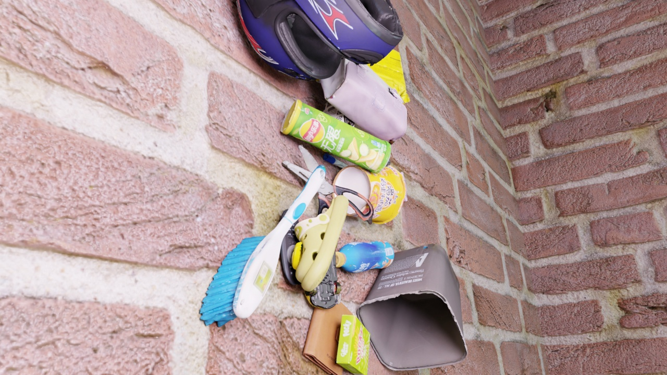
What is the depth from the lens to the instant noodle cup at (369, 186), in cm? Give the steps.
Edge pixels: (334, 192), (406, 192)
Physical size parallel to the image plane ≈ 15.7 cm
Size in pixels = 406 − 334 = 72 px
Focal length ≈ 480 px
Depth = focal length × physical size / size in pixels = 480 × 15.7 / 72 = 104.7 cm
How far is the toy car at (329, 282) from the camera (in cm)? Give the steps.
Edge pixels: (335, 258), (304, 298)
Physical size parallel to the image plane ≈ 9.4 cm
Size in pixels = √((335 − 304)² + (298 − 258)²) = 51 px
Depth = focal length × physical size / size in pixels = 480 × 9.4 / 51 = 88.5 cm
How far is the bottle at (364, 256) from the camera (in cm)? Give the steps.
Edge pixels: (336, 258), (394, 255)
Physical size parallel to the image plane ≈ 12.4 cm
Size in pixels = √((394 − 336)² + (258 − 255)²) = 58 px
Depth = focal length × physical size / size in pixels = 480 × 12.4 / 58 = 102.6 cm
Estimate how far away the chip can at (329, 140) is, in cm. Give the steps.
Edge pixels: (286, 114), (387, 162)
Physical size parallel to the image plane ≈ 22.4 cm
Size in pixels = √((387 − 286)² + (162 − 114)²) = 112 px
Depth = focal length × physical size / size in pixels = 480 × 22.4 / 112 = 96.0 cm
